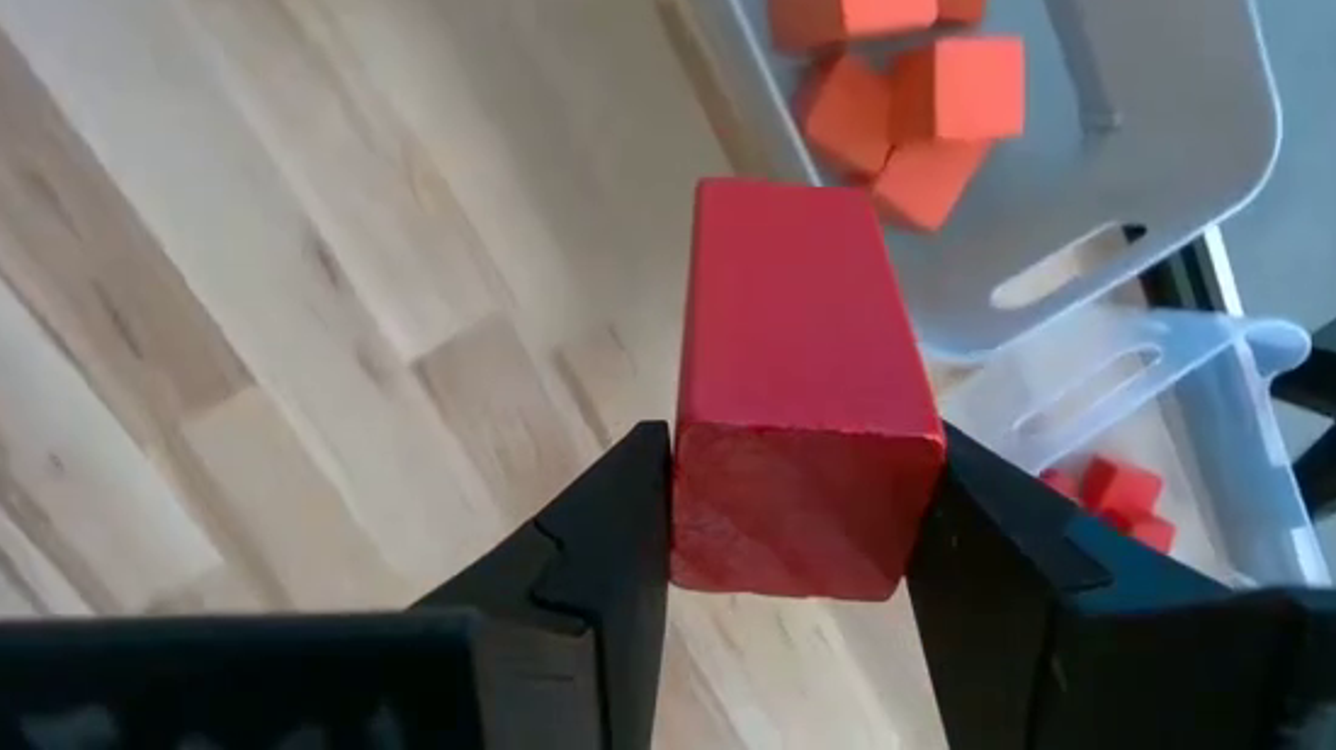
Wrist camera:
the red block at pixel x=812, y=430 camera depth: 8 cm
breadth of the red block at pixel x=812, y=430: 3 cm
